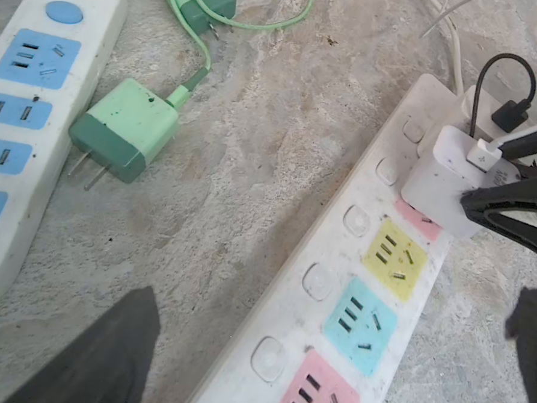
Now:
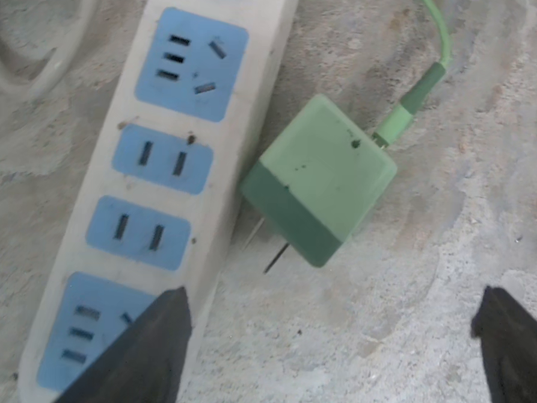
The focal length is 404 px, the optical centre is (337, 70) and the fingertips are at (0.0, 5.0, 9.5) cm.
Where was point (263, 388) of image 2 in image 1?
[78, 283]
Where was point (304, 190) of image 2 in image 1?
[117, 125]
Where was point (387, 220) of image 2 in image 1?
[176, 163]
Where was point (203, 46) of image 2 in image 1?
[48, 50]
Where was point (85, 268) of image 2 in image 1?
out of view
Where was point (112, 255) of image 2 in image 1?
out of view
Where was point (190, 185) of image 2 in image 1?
[33, 124]
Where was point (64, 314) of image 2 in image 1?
out of view
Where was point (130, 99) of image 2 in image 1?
out of view
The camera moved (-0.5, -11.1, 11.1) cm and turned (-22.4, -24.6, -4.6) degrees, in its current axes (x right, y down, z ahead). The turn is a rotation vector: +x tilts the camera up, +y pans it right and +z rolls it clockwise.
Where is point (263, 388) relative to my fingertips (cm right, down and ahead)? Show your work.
In image 1: (78, 283)
Lens distortion: small
With the camera's turn undone = (78, 283) rotated by (22.4, 24.6, 4.6) degrees = (287, 80)
Parallax in y = 80 - 388 = -308 px
Pixels from centre = 80 - 70 = 10 px
Depth = (focal length × move down - pixels from centre × move ahead) / parallax = (404 × (-11.1) - 10 × 11.1) / (-308) = (-4484.4 - 111) / (-308) = -4595.4 / (-308) = 14.9 cm
Right of the camera ≈ -2.7 cm
Down from the camera ≈ 10.9 cm
From the fingertips = (right, down, depth) - fingertips = (-2.7, 10.9, 14.9) - (0.0, 5.0, 9.5) = (-2.7, 5.9, 5.4) cm
Between the fingers? no
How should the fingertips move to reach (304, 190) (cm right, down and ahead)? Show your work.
In image 1: (117, 125)
Lens distortion: small
With the camera's turn undone = (117, 125) rotated by (22.4, 24.6, 4.6) degrees = (310, -45)
Parallax in y = -45 - 190 = -235 px
Pixels from centre = -45 - 70 = -115 px
Depth = (focal length × move down - pixels from centre × move ahead) / parallax = (404 × (-11.1) - (-115) × 11.1) / (-235) = (-4484.4 - (-1276.5)) / (-235) = -3207.9 / (-235) = 13.7 cm
Right of the camera ≈ -1.1 cm
Down from the camera ≈ 3.8 cm
From the fingertips = (right, down, depth) - fingertips = (-1.1, 3.8, 13.7) - (0.0, 5.0, 9.5) = (-1.1, -1.2, 4.2) cm
Between the fingers? no
